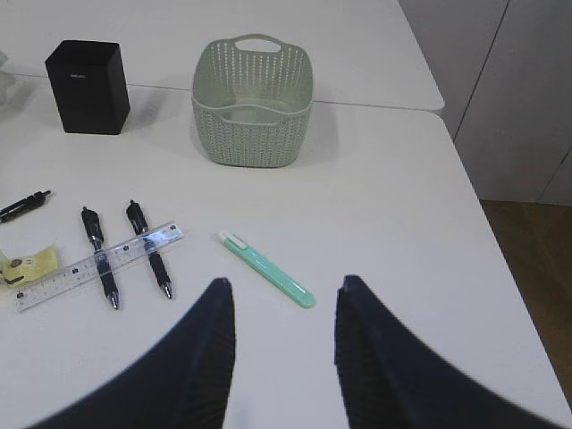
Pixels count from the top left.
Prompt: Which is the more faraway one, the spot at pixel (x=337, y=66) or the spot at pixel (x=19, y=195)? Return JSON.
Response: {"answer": "spot at pixel (x=337, y=66)"}

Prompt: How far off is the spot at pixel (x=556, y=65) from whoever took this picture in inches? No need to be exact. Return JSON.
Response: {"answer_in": 52}

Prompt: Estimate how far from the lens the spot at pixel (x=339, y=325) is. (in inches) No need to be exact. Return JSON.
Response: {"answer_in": 4}

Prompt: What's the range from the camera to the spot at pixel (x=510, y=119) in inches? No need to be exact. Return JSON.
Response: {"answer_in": 57}

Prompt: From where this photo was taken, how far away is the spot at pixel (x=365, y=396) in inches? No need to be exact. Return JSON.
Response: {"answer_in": 4}

